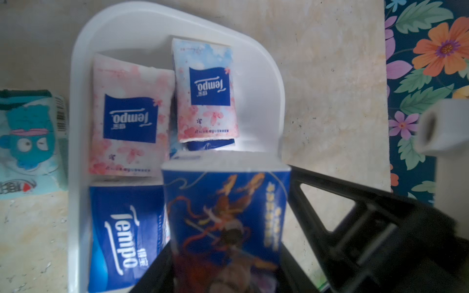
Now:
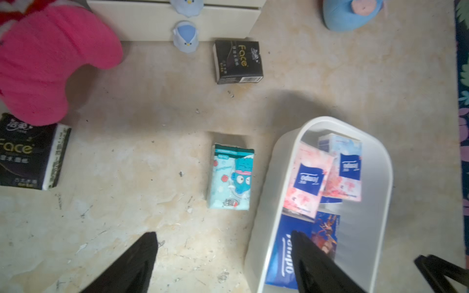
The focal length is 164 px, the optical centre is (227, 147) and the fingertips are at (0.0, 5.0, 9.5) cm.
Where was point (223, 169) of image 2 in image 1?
out of view
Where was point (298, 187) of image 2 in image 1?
[113, 136]
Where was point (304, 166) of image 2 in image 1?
[113, 99]
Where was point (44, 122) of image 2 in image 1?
out of view
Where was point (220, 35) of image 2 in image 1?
out of view
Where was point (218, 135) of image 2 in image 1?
out of view
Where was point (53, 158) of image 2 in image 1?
out of view
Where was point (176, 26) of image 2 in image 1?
out of view
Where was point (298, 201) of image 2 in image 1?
[122, 159]
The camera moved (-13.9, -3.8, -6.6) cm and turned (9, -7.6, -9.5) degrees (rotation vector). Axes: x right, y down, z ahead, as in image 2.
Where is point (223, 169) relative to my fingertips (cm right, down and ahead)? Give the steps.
In image 1: out of view, so can't triangulate
Depth: about 19.7 cm
Right of the camera = (x - centre x) * depth / focal length = (223 - 227) * 19.7 / 164 = -0.5 cm
Down from the camera = (y - centre y) * depth / focal length = (169 - 147) * 19.7 / 164 = 2.6 cm
From the fingertips = (right, down, depth) - fingertips = (-0.5, 2.6, 19.7) - (0.0, 5.0, 9.5) = (-0.5, -2.4, 10.2) cm
Between the fingers? no
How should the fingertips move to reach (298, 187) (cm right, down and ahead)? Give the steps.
In image 1: (113, 136)
Lens distortion: small
With the camera's turn undone = (113, 136) rotated by (-9, 7.6, 9.5) degrees = (144, 146)
Shift in x = 144 - 298 = -154 px
Pixels from centre = 144 - 227 = -83 px
Depth = (focal length * move right - pixels from centre * move ahead) / shift = (164 * (-13.9) - (-83) * (-6.6)) / (-154) = (-2279.6 - 547.8) / (-154) = -2827.4 / (-154) = 18.4 cm
Right of the camera: about 8.0 cm
Down from the camera: about 4.2 cm
From the fingertips = (right, down, depth) - fingertips = (8.0, 4.2, 18.4) - (0.0, 5.0, 9.5) = (8.0, -0.8, 8.9) cm
Between the fingers? no
